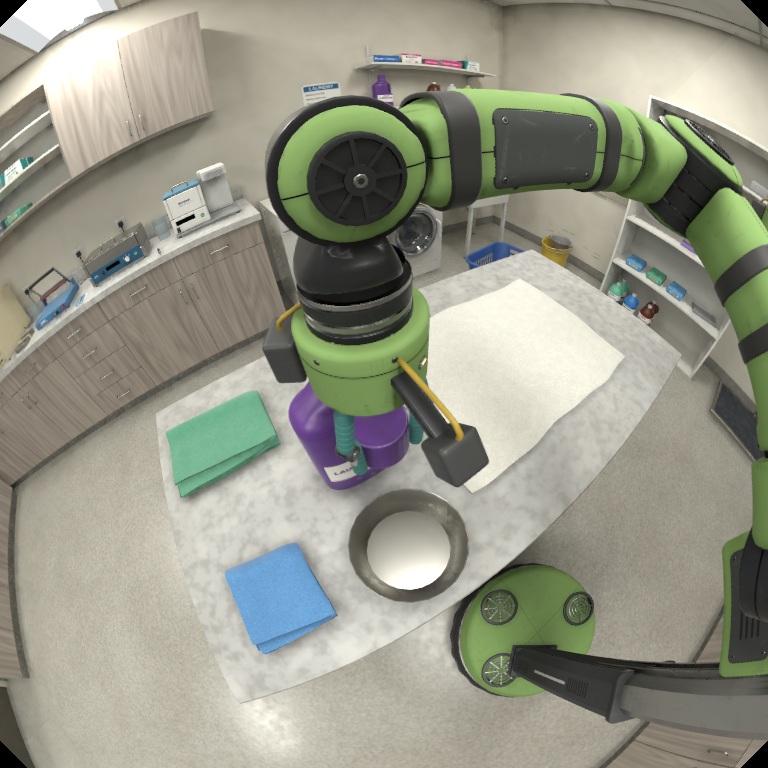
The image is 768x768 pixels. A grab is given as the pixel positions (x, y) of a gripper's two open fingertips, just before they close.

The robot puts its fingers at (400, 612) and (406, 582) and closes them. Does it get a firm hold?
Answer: Yes

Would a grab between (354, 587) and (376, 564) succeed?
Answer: Yes

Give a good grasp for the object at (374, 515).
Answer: [[422, 578], [425, 611]]

